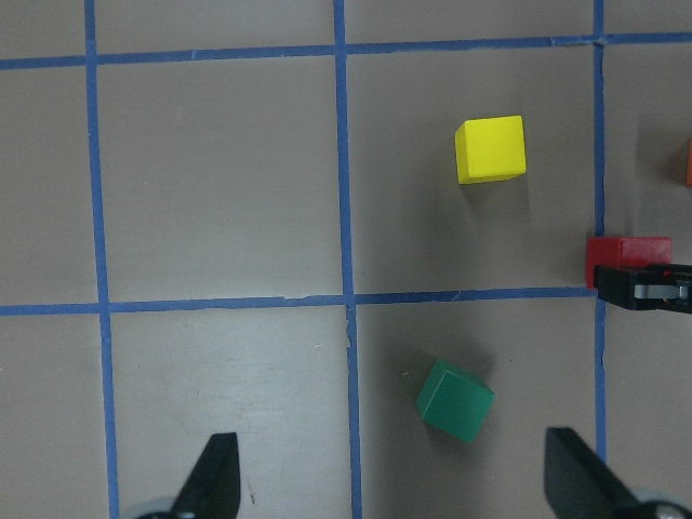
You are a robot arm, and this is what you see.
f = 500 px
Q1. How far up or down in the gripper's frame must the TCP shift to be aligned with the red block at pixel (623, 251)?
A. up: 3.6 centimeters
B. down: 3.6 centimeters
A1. A

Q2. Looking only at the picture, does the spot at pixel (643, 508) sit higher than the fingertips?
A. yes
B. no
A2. B

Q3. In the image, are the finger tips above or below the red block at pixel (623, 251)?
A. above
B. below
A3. B

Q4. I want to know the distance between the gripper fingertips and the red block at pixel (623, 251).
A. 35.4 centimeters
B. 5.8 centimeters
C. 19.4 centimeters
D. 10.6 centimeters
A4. A

